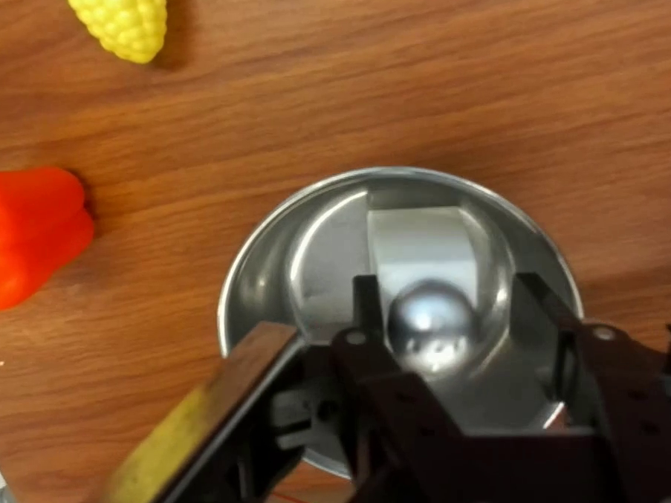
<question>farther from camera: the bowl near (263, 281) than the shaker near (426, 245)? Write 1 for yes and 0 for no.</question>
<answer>1</answer>
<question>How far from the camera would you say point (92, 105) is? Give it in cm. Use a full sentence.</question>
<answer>The distance between the lens and point (92, 105) is 21.2cm.</answer>
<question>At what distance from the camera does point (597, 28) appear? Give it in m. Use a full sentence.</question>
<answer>Point (597, 28) lies at roughly 0.180m from the camera.</answer>
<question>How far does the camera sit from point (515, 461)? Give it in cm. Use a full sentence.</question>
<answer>Point (515, 461) has a depth from the camera of 8.8cm.</answer>
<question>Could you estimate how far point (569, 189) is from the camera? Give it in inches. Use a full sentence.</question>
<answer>The camera sees point (569, 189) at a depth of 7.9in.</answer>
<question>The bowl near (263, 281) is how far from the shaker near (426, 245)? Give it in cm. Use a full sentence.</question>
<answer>The straight-line distance between the shaker near (426, 245) and the bowl near (263, 281) is 6.8cm.</answer>
